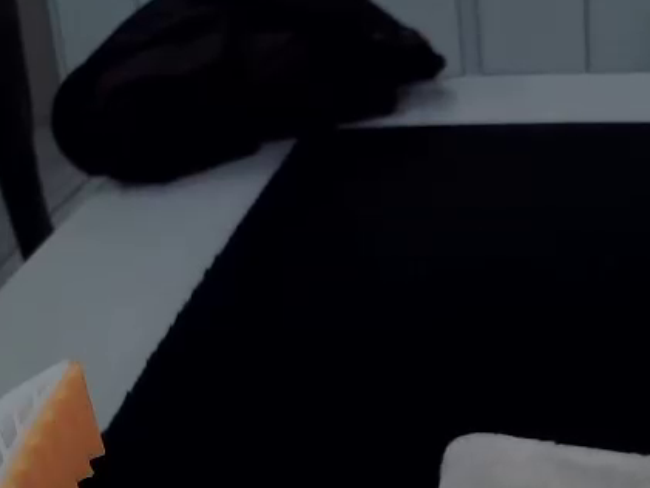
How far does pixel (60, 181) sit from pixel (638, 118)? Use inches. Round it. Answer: Around 114 inches
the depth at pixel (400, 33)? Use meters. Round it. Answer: Around 0.98 meters
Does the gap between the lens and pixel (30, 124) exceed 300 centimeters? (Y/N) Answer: N
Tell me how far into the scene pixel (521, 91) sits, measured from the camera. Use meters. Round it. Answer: Around 1.00 meters
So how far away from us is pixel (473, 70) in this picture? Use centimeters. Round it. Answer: Around 352 centimeters
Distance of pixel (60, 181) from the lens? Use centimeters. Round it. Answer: Around 338 centimeters
